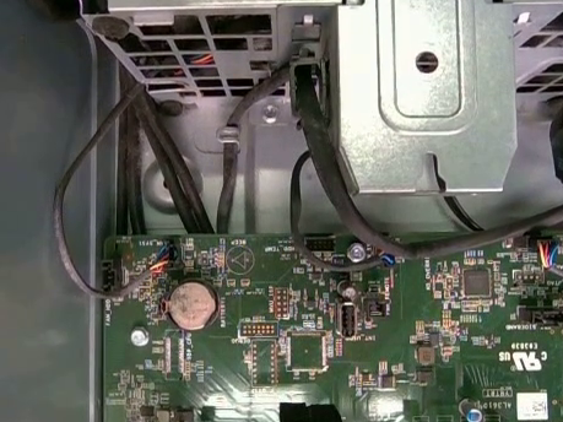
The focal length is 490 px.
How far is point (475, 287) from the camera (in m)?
0.209
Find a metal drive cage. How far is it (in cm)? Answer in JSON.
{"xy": [420, 64], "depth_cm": 13.2}
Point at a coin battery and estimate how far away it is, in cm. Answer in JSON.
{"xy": [193, 304], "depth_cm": 20.5}
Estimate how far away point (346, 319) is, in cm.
19.7
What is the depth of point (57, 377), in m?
0.176
